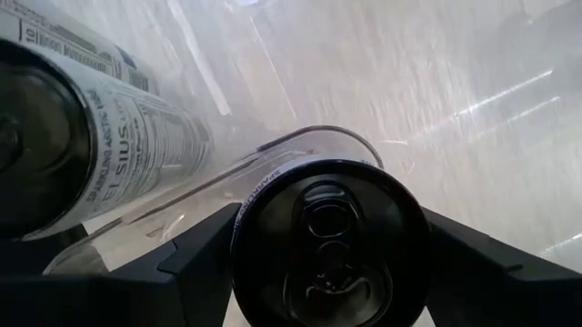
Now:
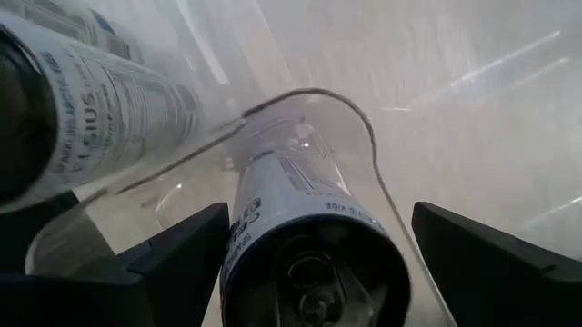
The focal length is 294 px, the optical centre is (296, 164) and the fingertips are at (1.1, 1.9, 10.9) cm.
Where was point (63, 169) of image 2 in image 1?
[95, 198]
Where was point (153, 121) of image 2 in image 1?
[172, 152]
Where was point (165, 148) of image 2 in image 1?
[179, 179]
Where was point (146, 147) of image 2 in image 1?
[160, 179]
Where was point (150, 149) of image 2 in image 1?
[163, 181]
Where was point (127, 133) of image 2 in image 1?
[151, 163]
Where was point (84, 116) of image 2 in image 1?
[118, 148]
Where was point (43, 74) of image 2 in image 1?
[88, 109]
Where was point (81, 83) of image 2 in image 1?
[118, 117]
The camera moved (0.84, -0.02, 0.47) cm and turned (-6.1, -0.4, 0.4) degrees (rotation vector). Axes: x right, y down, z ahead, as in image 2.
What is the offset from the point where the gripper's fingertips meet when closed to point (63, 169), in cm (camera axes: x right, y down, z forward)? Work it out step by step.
In image 1: (95, 198)
Lens distortion: small
With the camera's turn undone = (95, 198) rotated by (6.1, 0.4, -0.4) degrees = (99, 168)
Shift in x = 99 − 63 = 36 px
Pixels from centre = 99 − 296 = -197 px
Depth = (focal length × move right − pixels from centre × move ahead) / shift = (294 × 0.84 − (-197) × 0.47) / 36 = (246.96 − (-92.59)) / 36 = 339.55 / 36 = 9.4 cm
Right of the camera = (x − centre x) × depth / focal length = (63 − 296) × 9.4 / 294 = -7.4 cm
Down from the camera = (y − centre y) × depth / focal length = (169 − 164) × 9.4 / 294 = 0.2 cm
Offset = (right, down, depth) − fingertips = (-7.4, 0.2, 9.4) − (1.1, 1.9, 10.9) = (-8.5, -1.7, -1.5) cm
Would closing now pinch that exact spot? no
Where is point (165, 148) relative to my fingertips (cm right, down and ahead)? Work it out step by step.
In image 1: (179, 179)
Lens distortion: small, but the point shifts too little to triangulate reliably
Estimated depth ≈ 17.1 cm
Right of the camera = (x − centre x) × depth / focal length = (165 − 296) × 17.1 / 294 = -7.6 cm
Down from the camera = (y − centre y) × depth / focal length = (148 − 164) × 17.1 / 294 = -0.9 cm
Offset = (right, down, depth) − fingertips = (-7.6, -0.9, 17.1) − (1.1, 1.9, 10.9) = (-8.7, -2.8, 6.2) cm
Would closing now pinch that exact spot? no
